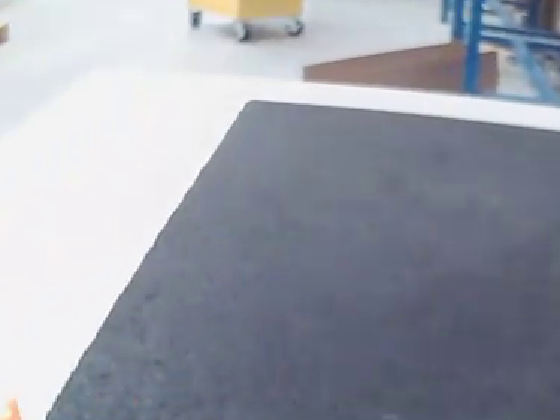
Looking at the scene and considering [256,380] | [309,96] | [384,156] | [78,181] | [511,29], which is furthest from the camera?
[511,29]

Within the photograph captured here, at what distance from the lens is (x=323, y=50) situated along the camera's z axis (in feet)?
16.066

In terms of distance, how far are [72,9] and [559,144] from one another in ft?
19.179

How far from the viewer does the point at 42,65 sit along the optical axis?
4528 millimetres

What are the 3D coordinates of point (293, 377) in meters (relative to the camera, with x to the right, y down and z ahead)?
(0.007, 0.095, 0.466)

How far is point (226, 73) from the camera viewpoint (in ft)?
14.237

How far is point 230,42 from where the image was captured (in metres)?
5.032

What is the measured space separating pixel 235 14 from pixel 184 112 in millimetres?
4351

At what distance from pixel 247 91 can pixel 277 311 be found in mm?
538

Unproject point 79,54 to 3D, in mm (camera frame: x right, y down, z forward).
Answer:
(-1222, -956, 4760)

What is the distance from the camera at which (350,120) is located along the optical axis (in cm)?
92.3

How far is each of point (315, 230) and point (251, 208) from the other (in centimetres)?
6.6

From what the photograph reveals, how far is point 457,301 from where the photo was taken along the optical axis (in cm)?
55.1

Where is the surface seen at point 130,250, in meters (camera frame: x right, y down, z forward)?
(-0.115, 0.030, 0.624)

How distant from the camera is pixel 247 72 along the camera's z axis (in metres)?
4.360

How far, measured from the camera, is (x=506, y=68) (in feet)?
13.806

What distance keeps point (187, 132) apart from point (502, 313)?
449 millimetres

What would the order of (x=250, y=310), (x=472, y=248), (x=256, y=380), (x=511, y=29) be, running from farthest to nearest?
(x=511, y=29) → (x=472, y=248) → (x=250, y=310) → (x=256, y=380)

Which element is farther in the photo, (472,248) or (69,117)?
(69,117)

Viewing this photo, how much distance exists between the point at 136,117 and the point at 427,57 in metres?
2.503

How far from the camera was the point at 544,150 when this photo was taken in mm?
864

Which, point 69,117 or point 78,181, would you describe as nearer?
point 78,181

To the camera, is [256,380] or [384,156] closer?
[256,380]
